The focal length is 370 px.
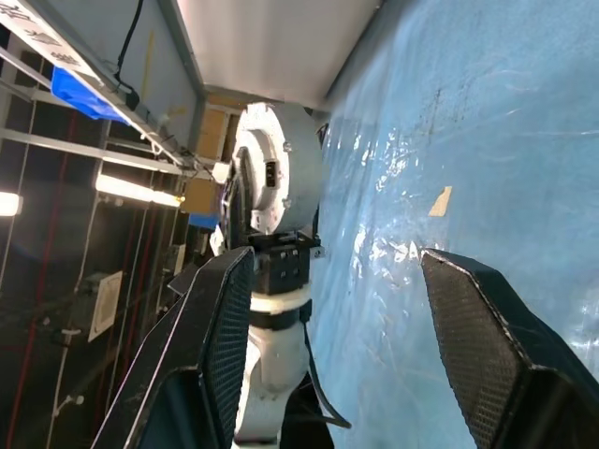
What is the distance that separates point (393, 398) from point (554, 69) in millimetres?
288

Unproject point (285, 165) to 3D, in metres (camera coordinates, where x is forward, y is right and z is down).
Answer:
(0.218, -0.005, -0.034)

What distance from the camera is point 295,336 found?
0.305m

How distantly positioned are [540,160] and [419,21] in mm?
316

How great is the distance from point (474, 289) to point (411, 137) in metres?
0.370

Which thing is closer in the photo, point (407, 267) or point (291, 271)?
point (291, 271)

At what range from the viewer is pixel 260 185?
0.231 metres

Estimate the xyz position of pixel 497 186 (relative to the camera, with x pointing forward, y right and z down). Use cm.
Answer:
(25.9, 14.2, -2.5)

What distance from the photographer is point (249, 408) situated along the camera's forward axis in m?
0.293

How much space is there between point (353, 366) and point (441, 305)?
401 mm

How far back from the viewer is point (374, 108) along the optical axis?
57.8 centimetres

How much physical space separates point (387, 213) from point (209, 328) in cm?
40.0

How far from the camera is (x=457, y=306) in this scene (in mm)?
83

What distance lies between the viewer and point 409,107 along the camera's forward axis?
440 millimetres

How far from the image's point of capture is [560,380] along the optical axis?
5.8 centimetres

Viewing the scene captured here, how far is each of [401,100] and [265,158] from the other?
31.3 centimetres

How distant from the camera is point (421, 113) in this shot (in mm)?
403

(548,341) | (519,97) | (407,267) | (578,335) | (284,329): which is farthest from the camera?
(407,267)

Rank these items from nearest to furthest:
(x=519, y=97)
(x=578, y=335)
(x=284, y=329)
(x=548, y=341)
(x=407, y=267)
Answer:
1. (x=548, y=341)
2. (x=578, y=335)
3. (x=519, y=97)
4. (x=284, y=329)
5. (x=407, y=267)

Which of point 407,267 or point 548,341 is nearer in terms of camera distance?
point 548,341

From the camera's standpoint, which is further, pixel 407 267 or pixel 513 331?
pixel 407 267

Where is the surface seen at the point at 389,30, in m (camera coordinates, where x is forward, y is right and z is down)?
(0.576, 0.148, -0.300)

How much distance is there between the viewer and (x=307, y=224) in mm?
256
